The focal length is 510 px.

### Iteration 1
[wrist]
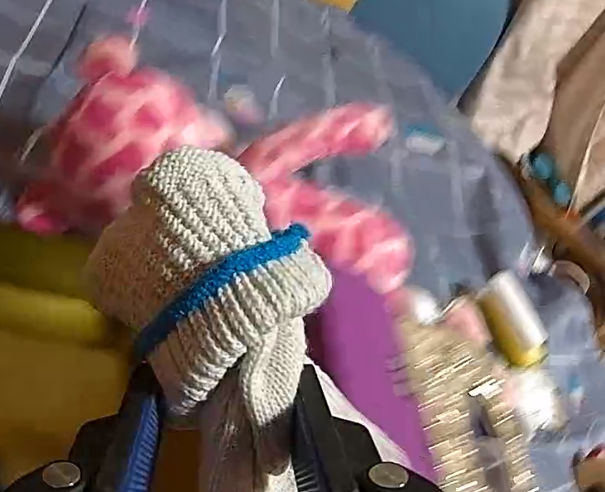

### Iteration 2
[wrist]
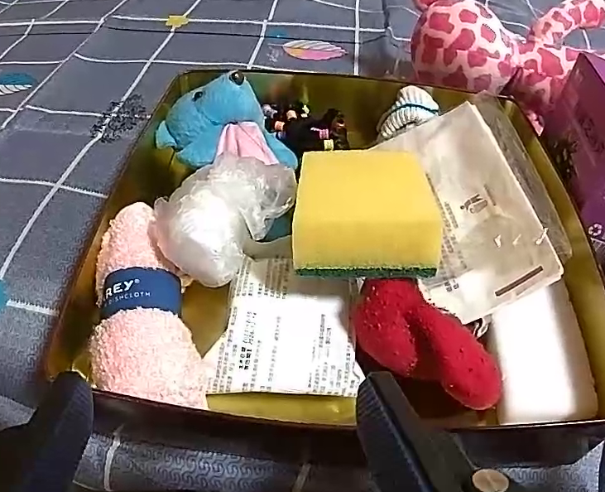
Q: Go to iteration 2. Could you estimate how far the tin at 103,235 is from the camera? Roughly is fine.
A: roughly 0.27 metres
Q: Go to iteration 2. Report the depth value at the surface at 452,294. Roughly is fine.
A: roughly 0.28 metres
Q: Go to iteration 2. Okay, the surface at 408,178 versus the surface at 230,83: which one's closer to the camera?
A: the surface at 408,178
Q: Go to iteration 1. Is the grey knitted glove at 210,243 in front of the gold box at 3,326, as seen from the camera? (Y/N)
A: Y
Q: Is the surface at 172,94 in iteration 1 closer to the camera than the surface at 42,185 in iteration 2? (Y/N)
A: Y
